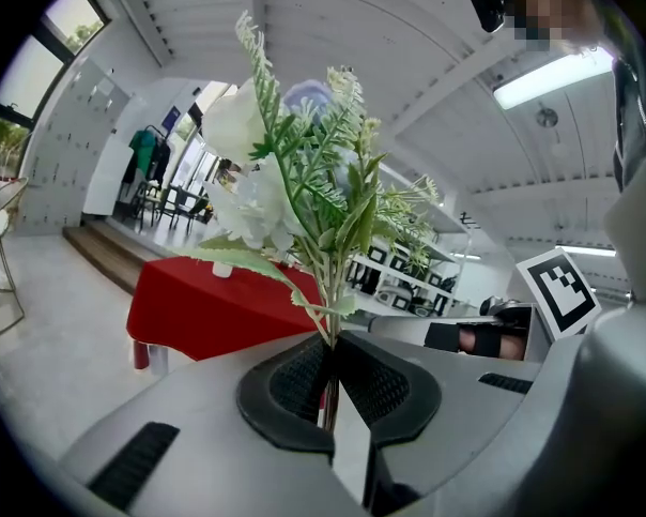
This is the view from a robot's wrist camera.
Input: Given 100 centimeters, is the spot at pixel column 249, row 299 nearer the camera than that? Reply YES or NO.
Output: YES
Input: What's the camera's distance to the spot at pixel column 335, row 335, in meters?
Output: I'd estimate 0.101 meters.
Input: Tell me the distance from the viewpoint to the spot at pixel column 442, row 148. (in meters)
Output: Its depth is about 1.583 meters.
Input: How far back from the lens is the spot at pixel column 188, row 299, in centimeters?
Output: I'd say 35.3 centimeters.
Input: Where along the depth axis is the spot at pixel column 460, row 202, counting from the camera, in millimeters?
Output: It's roughly 2137 millimeters from the lens.
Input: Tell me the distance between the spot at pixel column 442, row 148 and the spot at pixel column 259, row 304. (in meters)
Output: Somewhere around 2.661 meters.
